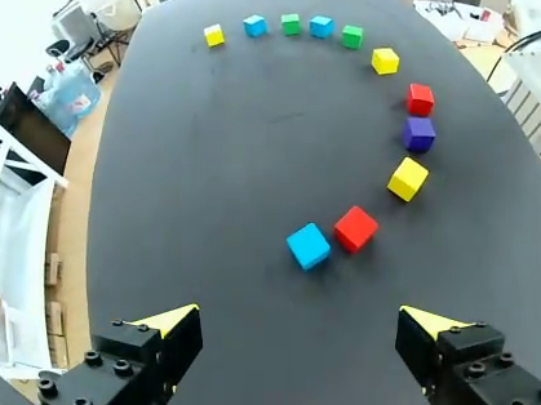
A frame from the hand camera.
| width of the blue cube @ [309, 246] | 0.032 metres. |
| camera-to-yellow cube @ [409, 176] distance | 0.265 metres. |
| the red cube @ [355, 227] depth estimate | 0.248 metres. |
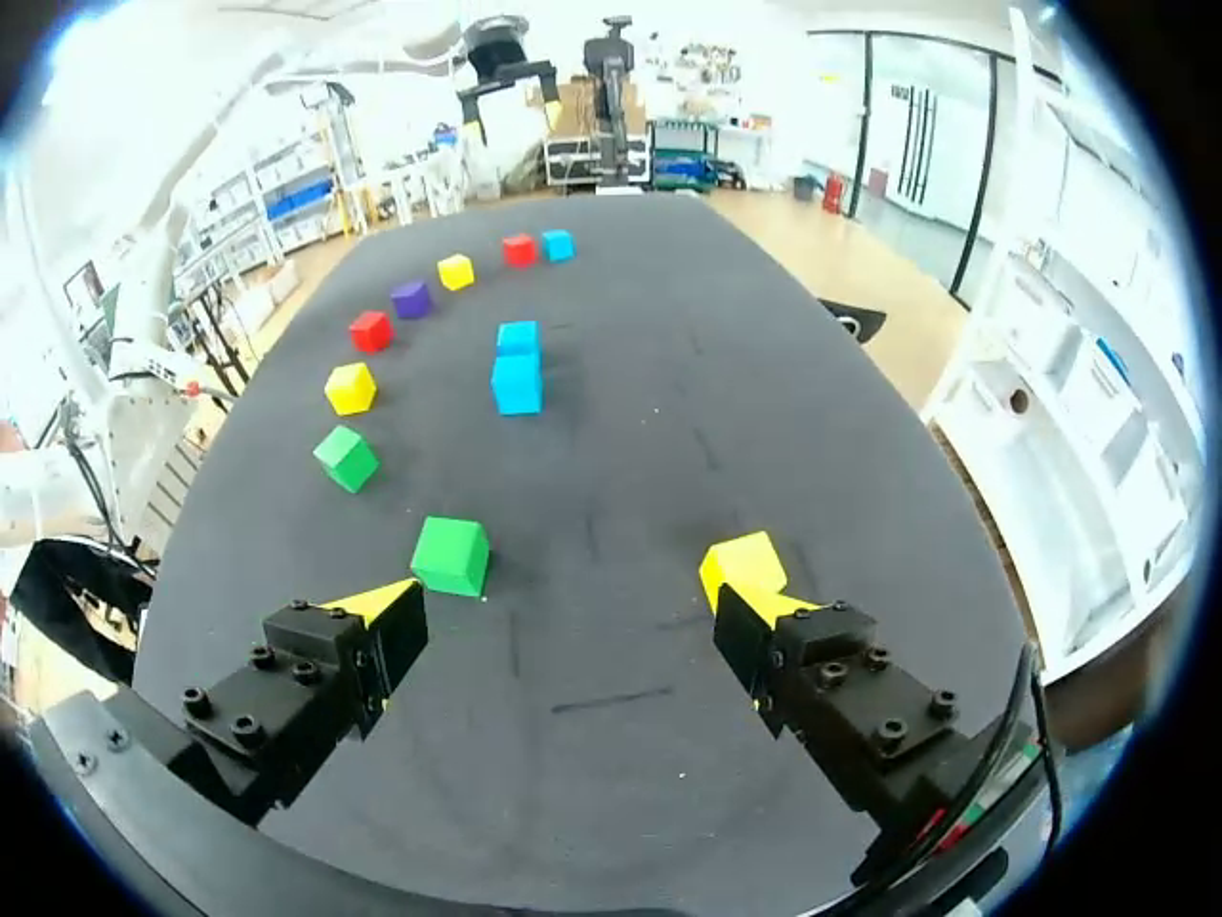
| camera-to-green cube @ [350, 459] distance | 0.233 metres. |
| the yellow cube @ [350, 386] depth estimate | 0.280 metres. |
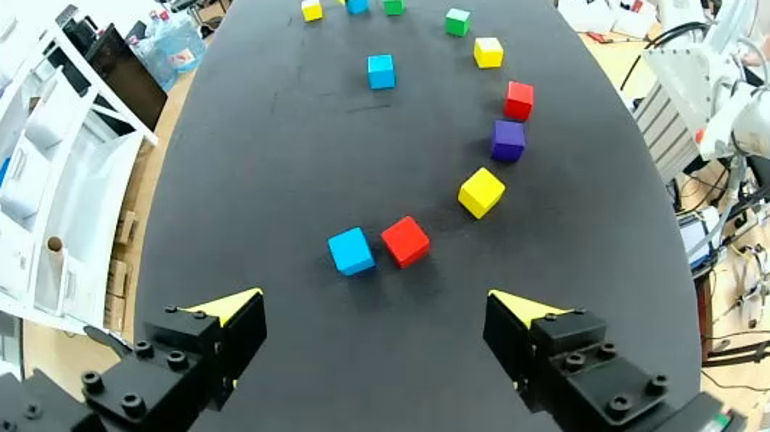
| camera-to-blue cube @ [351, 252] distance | 0.253 metres. |
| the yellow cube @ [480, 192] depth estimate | 0.261 metres. |
